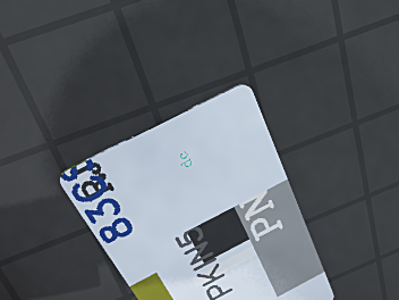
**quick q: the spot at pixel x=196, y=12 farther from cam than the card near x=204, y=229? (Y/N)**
N

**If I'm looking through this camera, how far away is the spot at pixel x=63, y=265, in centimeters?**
14.1 cm

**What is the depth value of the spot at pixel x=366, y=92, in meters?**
0.140 m

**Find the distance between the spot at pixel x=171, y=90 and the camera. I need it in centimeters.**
12.7 cm

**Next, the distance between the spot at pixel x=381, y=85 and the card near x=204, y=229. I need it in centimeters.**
6.4 cm

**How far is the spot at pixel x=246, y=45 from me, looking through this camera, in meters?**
0.127 m

